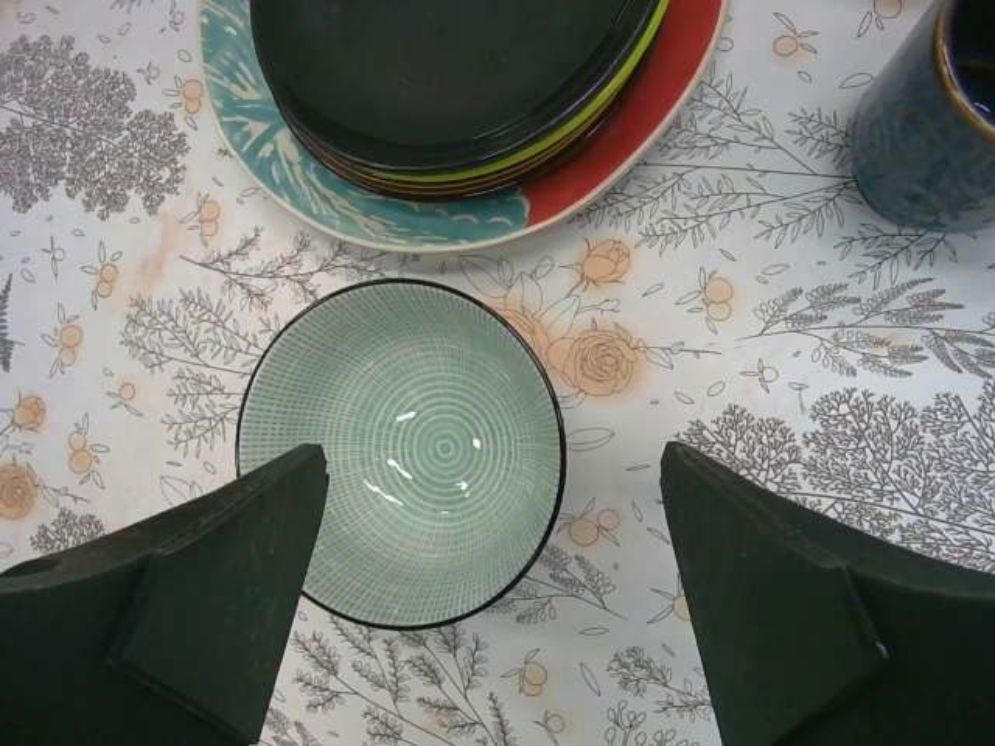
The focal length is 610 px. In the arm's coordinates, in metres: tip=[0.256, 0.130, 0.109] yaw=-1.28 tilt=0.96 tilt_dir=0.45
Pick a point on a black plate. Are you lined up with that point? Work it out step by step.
Black plate: pixel (429, 86)
Spot straight below the gripper: (534, 449)
Gap right in the picture ~ -0.032 m
Gap up in the picture ~ 0.123 m
Picture right, in the arm's axes = (cos(yaw), sin(yaw)) = (cos(-1.28), sin(-1.28)) = (0.287, -0.958)
Picture up, in the arm's axes = (-sin(yaw), cos(yaw)) = (0.958, 0.287)
Move = gap right * picture right + gap up * picture up = -0.032 * (0.287, -0.958) + 0.123 * (0.958, 0.287) = (0.109, 0.066) m
Target = tip + move = (0.256, 0.130) + (0.109, 0.066) = (0.365, 0.196) m
Length of the move = sqrt(0.109**2 + 0.066**2) = 0.127 m
Lined up (within 0.02 m)? 0.127 >= 0.02, so no
